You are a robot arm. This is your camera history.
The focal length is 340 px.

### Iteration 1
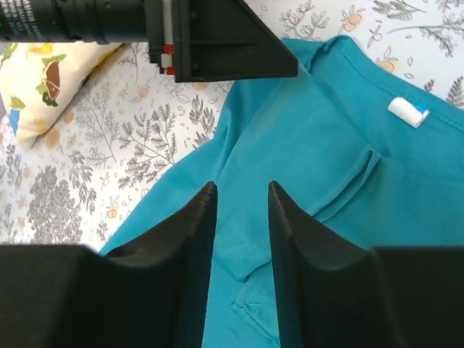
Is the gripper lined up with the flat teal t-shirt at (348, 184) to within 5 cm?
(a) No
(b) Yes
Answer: a

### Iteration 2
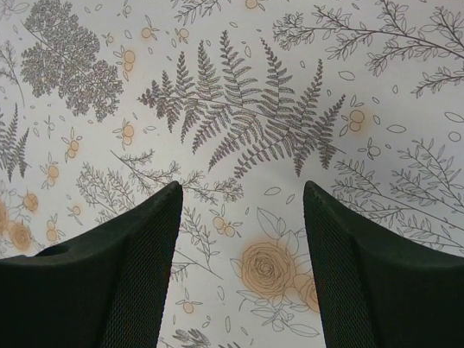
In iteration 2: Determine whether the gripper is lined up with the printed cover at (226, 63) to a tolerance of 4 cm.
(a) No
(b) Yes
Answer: b
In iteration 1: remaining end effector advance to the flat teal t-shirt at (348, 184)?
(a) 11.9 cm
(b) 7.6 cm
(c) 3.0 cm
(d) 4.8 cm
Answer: d
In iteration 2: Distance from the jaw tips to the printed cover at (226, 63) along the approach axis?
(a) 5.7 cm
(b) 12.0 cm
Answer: b
